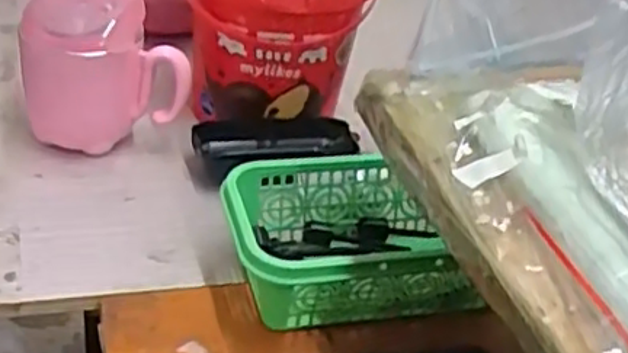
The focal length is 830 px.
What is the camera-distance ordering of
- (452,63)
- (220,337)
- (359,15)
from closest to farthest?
(220,337) < (452,63) < (359,15)

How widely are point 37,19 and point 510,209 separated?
13.04 inches

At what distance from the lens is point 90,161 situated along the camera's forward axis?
1.804 feet

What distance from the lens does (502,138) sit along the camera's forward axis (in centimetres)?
34.3

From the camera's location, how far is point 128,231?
49.2 cm

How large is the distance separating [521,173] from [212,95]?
0.951ft

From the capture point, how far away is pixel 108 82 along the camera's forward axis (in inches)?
20.68

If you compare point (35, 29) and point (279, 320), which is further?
point (35, 29)

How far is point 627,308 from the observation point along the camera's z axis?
264mm

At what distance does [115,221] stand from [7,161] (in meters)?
0.094

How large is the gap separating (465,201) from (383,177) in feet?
0.563

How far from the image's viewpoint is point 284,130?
576mm

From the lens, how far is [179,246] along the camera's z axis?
48.5 cm

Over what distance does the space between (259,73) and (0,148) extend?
0.590 ft

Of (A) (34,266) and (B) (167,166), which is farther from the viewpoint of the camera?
(B) (167,166)

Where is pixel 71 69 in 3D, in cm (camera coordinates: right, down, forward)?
(-15.3, -6.8, 51.4)

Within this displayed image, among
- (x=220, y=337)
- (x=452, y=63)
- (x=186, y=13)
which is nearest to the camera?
(x=220, y=337)

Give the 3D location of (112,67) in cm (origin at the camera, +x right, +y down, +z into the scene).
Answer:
(-12.8, -6.9, 51.8)

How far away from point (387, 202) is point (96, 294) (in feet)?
0.582

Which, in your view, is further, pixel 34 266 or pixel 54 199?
pixel 54 199

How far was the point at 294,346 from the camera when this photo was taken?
428 mm

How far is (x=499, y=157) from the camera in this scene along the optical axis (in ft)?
1.098

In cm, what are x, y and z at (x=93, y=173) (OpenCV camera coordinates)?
(-14.6, -0.2, 54.2)
